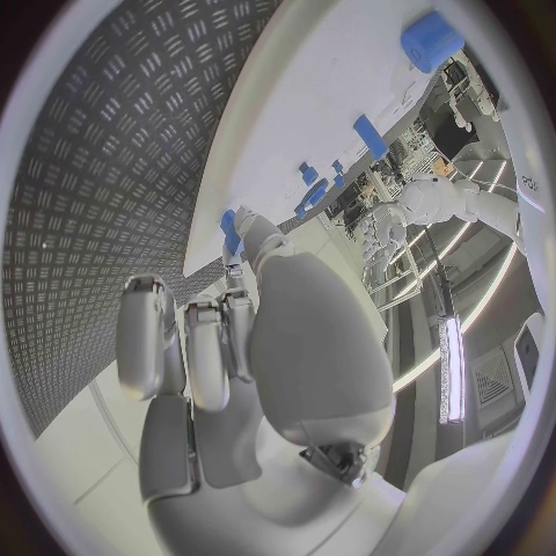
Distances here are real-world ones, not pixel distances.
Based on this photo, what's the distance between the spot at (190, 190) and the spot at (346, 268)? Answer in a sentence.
It's about 55.5 in.
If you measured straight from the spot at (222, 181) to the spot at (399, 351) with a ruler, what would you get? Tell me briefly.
About 121.1 in, straight-line.
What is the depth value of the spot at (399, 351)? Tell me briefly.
Roughly 80.0 in from the viewpoint.
